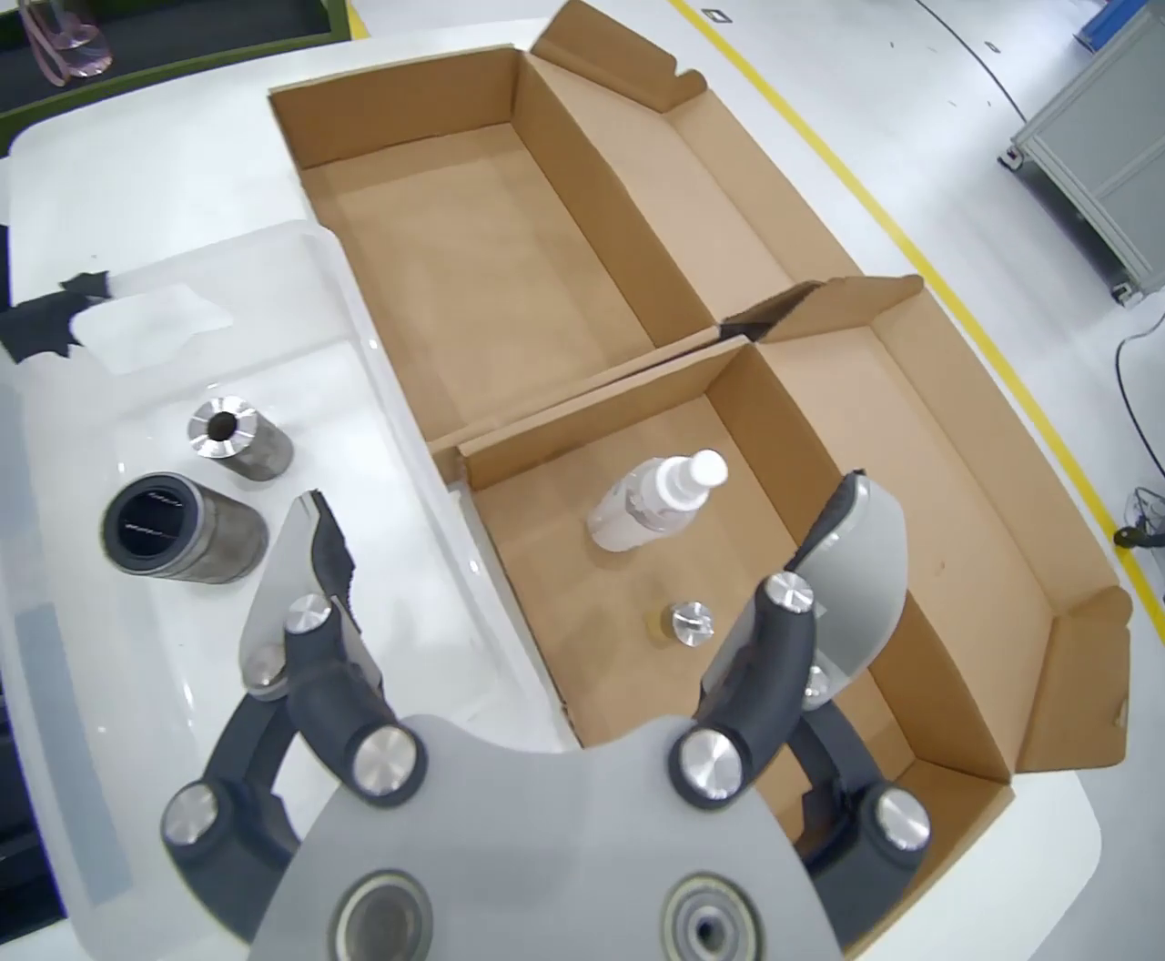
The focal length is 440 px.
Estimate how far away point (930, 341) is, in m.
0.375
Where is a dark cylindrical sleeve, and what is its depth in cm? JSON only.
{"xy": [184, 537], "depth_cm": 20.4}
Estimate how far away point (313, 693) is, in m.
0.069
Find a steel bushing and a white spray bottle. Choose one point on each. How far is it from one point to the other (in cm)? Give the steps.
Steel bushing: at (238, 439), depth ≈ 24.1 cm
White spray bottle: at (650, 503), depth ≈ 20.5 cm
Difference across the image ≈ 22.6 cm
Depth difference = 24.1 − 20.5 = 3.6 cm
Straight-line distance = √(difference across the image² + depth difference²) = √(22.6² + 3.6²) = 22.9 cm
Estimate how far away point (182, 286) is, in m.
0.228
